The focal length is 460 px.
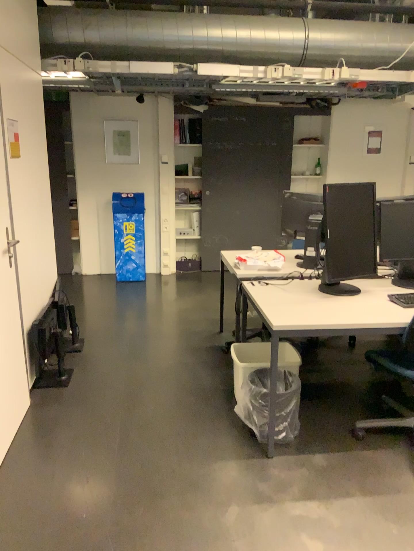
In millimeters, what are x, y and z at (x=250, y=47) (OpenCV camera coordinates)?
(370, -1870, 3855)

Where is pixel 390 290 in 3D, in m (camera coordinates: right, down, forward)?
(1.10, 0.13, 2.73)

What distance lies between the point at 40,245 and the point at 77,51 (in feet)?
5.45

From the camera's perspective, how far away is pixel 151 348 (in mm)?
3732

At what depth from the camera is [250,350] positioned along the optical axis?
2.92 meters

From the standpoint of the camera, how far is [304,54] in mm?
3916

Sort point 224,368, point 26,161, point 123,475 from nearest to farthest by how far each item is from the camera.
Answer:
point 123,475
point 26,161
point 224,368

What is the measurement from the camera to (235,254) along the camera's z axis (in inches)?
146

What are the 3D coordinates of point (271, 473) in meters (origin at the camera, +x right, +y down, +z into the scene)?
(0.32, 1.00, 2.25)

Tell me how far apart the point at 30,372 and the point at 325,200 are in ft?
6.73

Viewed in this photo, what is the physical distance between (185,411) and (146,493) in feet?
2.37

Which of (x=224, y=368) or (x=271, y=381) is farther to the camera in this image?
(x=224, y=368)

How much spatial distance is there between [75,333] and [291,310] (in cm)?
182

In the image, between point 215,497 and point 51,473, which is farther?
point 51,473

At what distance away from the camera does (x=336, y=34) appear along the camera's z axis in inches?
154

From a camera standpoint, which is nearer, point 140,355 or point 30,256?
point 30,256

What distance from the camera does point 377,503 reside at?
207cm

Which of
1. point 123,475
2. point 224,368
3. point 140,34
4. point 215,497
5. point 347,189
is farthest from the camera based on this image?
point 140,34

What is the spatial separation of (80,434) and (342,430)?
1.49 metres

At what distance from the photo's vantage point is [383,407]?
2.71 meters

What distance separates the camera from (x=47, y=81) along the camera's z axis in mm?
3555

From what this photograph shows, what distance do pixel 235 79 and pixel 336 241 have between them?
2128mm

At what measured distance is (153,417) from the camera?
2730mm
